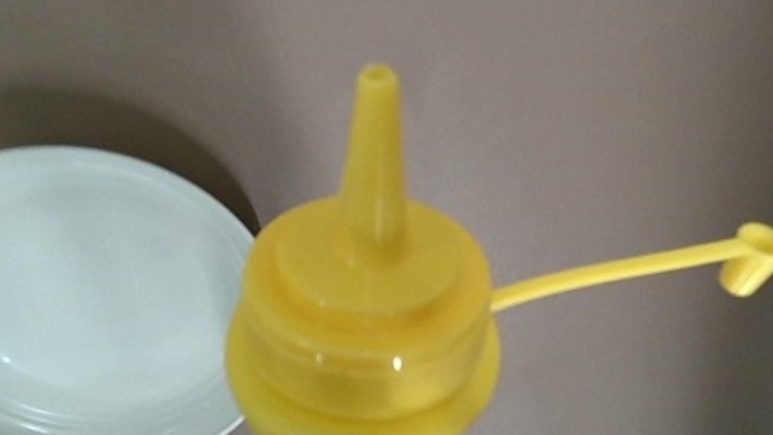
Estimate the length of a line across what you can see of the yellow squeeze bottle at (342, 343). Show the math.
Physical size ≈ 4.1 cm
Opposite edges: (241, 287), (476, 417)
Size in the image = √((476 − 241)² + (417 − 287)²) = 269 px
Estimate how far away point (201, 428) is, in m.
0.400
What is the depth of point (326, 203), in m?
0.112
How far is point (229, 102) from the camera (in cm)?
33.1
